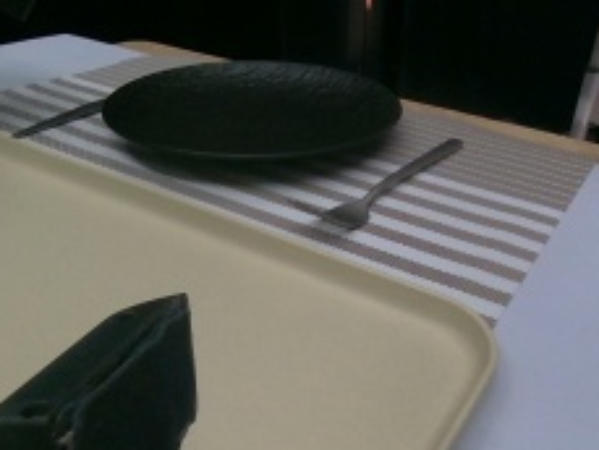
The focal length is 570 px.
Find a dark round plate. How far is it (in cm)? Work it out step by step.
Position in the image: (244, 108)
Edges: (103, 109), (401, 109)
Size in pixels = 401 - 103 = 298 px
True size ~ 20.6 cm
Distance = focal length * true size / size in pixels = 570 * 20.6 / 298 = 39.4 cm
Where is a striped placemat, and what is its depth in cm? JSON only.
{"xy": [456, 236], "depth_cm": 31.3}
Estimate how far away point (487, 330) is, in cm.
22.7
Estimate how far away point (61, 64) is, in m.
0.533
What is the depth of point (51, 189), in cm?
32.4
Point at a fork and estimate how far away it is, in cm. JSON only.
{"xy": [346, 215], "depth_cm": 32.1}
